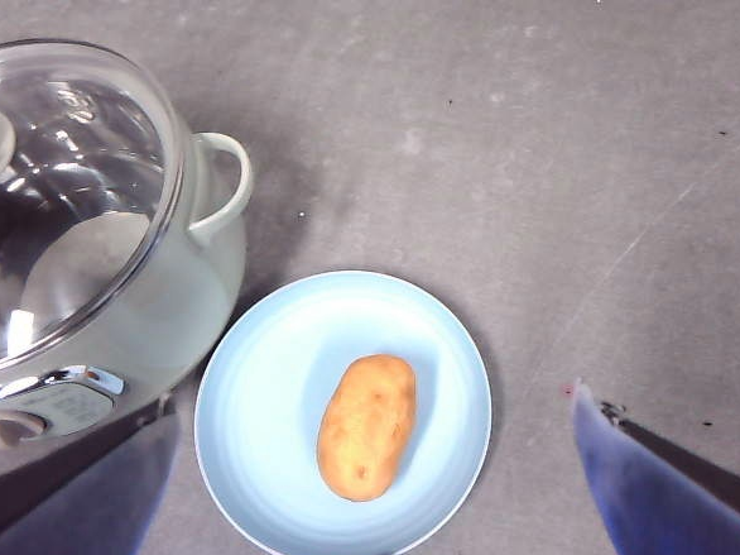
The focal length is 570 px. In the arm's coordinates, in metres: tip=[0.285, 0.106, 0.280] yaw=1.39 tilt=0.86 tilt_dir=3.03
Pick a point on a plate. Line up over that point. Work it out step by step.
Plate: at (274, 372)
Where the gripper would land: (408, 531)
Offset right in the picture: about -0.096 m
Offset up in the picture: about 0.108 m
Picture right, in the arm's axes = (cos(yaw), sin(yaw)) = (cos(1.39), sin(1.39)) = (0.180, 0.984)
Picture up, in the arm's axes = (-sin(yaw), cos(yaw)) = (-0.984, 0.180)
Move = offset right * picture right + offset up * picture up = -0.096 * (0.180, 0.984) + 0.108 * (-0.984, 0.180) = (-0.124, -0.075) m
Target = tip + move = (0.285, 0.106) + (-0.124, -0.075) = (0.161, 0.031) m
Distance to move = sqrt((-0.124)^2 + (-0.075)^2) = 0.145 m
Lined up already (within 0.02 m)? 0.145 >= 0.02, so no
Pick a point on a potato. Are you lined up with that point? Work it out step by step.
Potato: at (366, 424)
Where the gripper would land: (408, 531)
Offset right in the picture: about -0.022 m
Offset up in the picture: about 0.056 m
Picture right, in the arm's axes = (cos(yaw), sin(yaw)) = (cos(1.39), sin(1.39)) = (0.180, 0.984)
Picture up, in the arm's axes = (-sin(yaw), cos(yaw)) = (-0.984, 0.180)
Move = offset right * picture right + offset up * picture up = -0.022 * (0.180, 0.984) + 0.056 * (-0.984, 0.180) = (-0.059, -0.012) m
Target = tip + move = (0.285, 0.106) + (-0.059, -0.012) = (0.226, 0.094) m
Distance to move = sqrt((-0.059)^2 + (-0.012)^2) = 0.060 m
Lined up (within 0.02 m)? 0.060 >= 0.02, so no
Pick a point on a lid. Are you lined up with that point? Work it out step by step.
Lid: at (75, 151)
Where the gripper would land: (408, 531)
Offset right in the picture: about -0.241 m
Offset up in the picture: about 0.258 m
Picture right, in the arm's axes = (cos(yaw), sin(yaw)) = (cos(1.39), sin(1.39)) = (0.180, 0.984)
Picture up, in the arm's axes = (-sin(yaw), cos(yaw)) = (-0.984, 0.180)
Move = offset right * picture right + offset up * picture up = -0.241 * (0.180, 0.984) + 0.258 * (-0.984, 0.180) = (-0.297, -0.191) m
Target = tip + move = (0.285, 0.106) + (-0.297, -0.191) = (-0.012, -0.085) m
Distance to move = sqrt((-0.297)^2 + (-0.191)^2) = 0.353 m
Lined up (within 0.02 m)? 0.353 >= 0.02, so no
